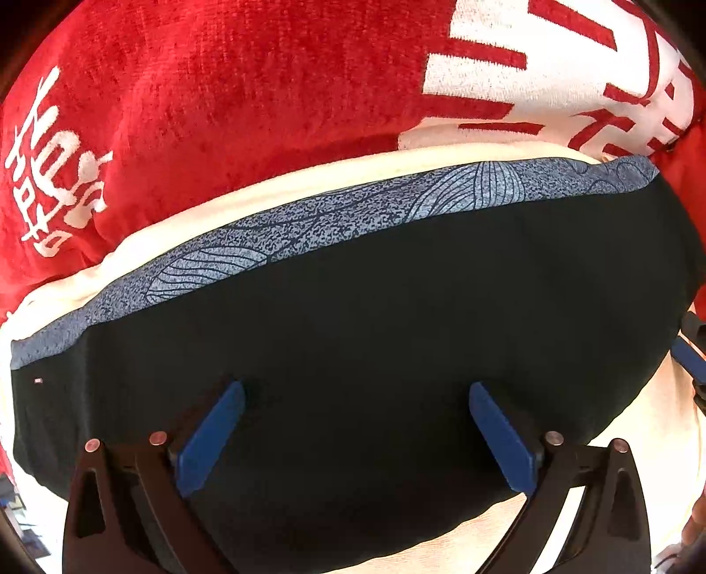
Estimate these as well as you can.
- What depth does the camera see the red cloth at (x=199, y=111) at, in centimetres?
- 10.5 centimetres
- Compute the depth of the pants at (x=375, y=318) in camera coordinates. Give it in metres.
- 0.130 metres
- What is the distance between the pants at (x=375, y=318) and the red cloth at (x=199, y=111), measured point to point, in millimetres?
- 151 millimetres
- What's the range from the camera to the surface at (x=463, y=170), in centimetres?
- 15.6 centimetres
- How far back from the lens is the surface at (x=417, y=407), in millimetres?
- 114 millimetres
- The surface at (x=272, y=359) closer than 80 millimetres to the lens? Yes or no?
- no
